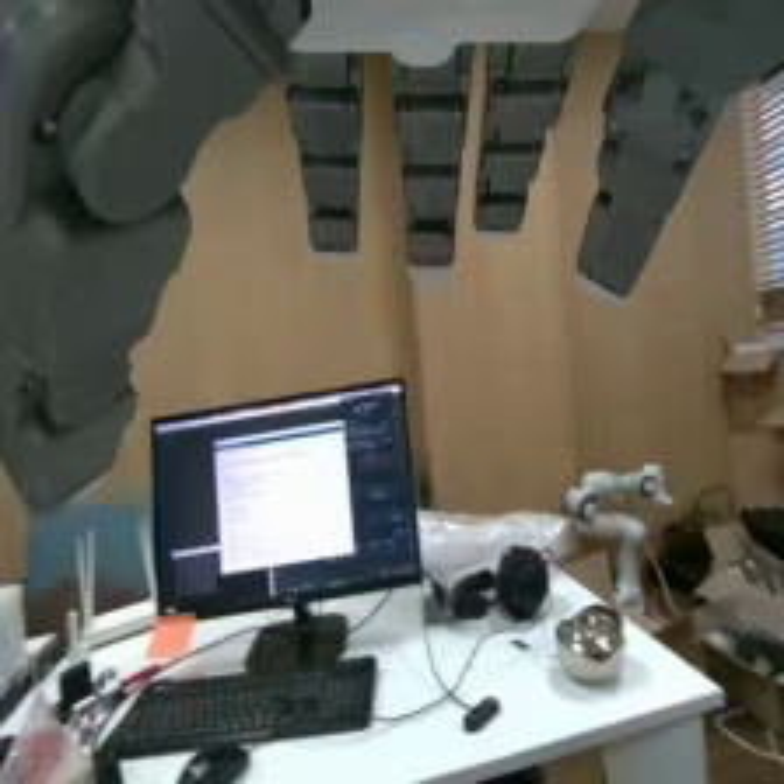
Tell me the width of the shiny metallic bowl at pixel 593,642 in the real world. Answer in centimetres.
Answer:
9.9 cm
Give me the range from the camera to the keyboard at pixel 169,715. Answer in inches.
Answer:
32.6 in
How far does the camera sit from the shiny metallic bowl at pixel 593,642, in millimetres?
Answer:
782 mm
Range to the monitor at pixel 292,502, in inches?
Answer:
39.5 in
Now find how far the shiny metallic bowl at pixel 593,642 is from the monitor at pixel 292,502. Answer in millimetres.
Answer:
600 mm
